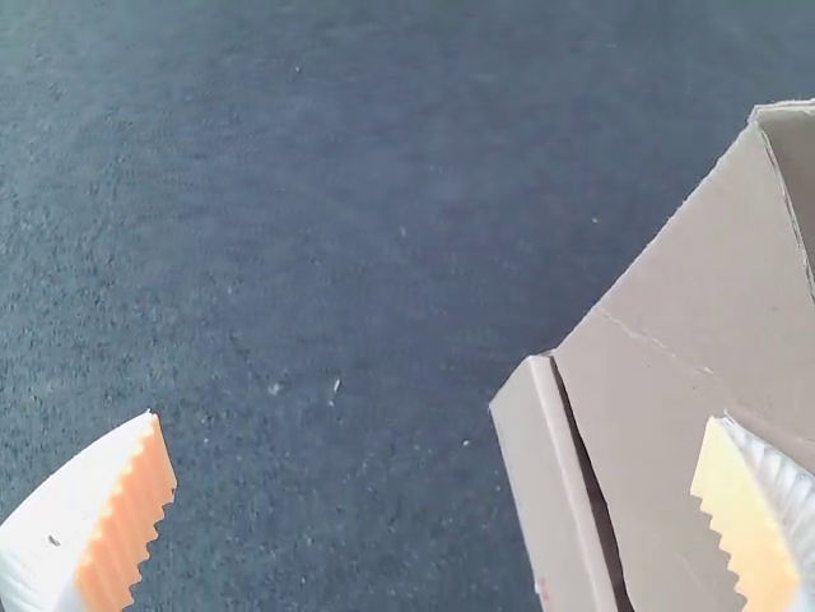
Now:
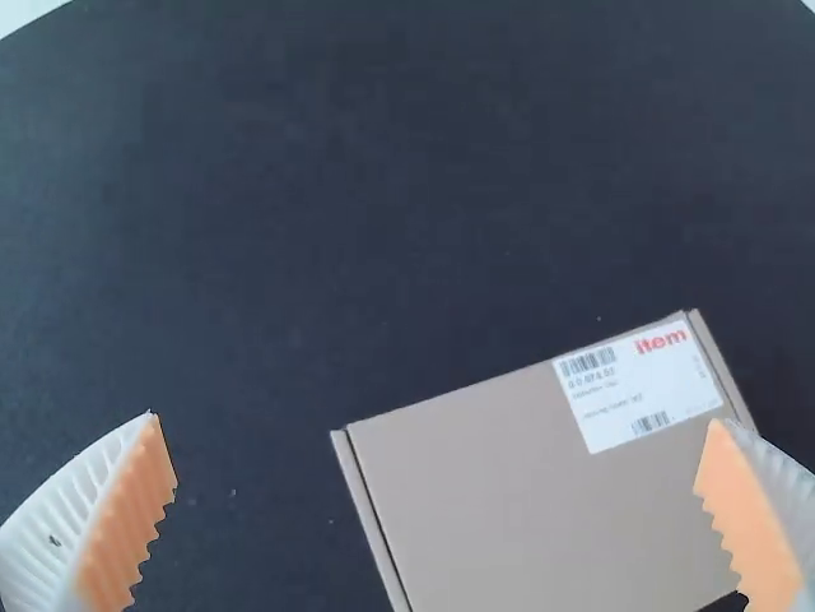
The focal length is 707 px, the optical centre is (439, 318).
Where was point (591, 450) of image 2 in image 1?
out of view
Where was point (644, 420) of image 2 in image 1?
out of view
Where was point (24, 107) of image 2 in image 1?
out of view
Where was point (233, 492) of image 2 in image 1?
[340, 387]
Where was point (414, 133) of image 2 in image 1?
out of view
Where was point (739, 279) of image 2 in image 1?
out of view
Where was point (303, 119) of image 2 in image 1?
out of view
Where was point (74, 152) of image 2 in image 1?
out of view
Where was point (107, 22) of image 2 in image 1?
out of view
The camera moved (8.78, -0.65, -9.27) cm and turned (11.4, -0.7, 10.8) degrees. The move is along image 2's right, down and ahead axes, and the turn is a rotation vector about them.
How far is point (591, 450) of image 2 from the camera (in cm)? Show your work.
In image 1: out of view, so can't triangulate
Depth ≈ 28.1 cm
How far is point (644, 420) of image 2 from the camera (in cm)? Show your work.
In image 1: out of view, so can't triangulate
Depth ≈ 28.7 cm
